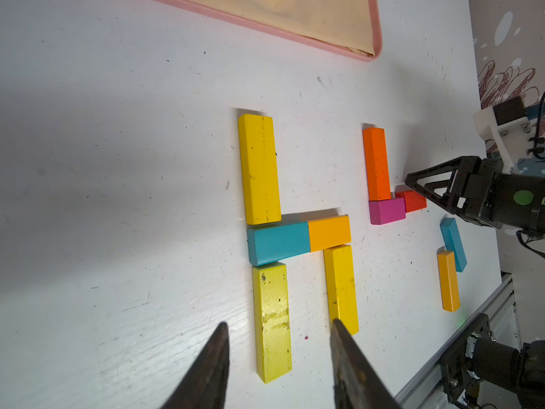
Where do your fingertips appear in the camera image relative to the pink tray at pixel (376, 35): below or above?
below
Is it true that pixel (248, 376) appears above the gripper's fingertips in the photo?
no
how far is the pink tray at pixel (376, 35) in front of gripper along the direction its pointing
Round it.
12 inches
